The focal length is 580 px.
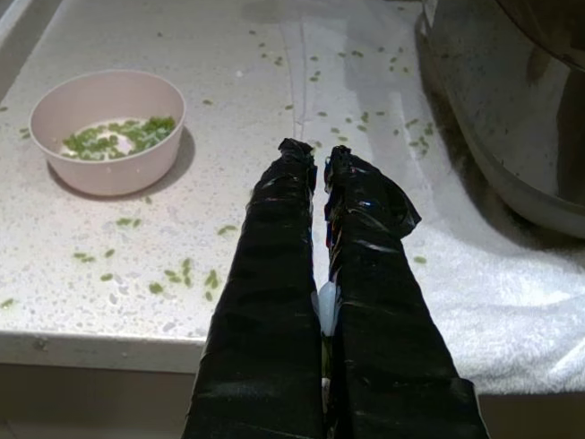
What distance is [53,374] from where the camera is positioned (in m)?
0.41

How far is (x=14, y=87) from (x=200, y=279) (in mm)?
301

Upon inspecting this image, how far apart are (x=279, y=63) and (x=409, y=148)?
18.1 cm

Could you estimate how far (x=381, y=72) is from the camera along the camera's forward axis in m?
0.59

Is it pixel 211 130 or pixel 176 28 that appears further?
pixel 176 28

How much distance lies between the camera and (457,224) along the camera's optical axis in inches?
17.36

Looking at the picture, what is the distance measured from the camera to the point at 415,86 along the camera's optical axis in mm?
569

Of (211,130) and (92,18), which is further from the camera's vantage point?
(92,18)

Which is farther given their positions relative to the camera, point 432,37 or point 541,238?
point 432,37

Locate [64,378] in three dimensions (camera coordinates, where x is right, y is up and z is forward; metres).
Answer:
(-0.166, -0.116, 0.414)

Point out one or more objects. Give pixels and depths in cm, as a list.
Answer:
- bowl [108, 130]: 49.7 cm

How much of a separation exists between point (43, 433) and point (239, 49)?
419mm

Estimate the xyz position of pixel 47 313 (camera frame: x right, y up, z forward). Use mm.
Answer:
(-159, -61, 369)

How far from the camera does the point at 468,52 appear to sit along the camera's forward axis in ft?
1.41

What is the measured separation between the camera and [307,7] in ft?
2.23

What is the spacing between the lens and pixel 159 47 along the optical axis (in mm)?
612

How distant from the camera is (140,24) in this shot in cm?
64.4

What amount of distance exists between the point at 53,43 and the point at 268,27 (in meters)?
0.23
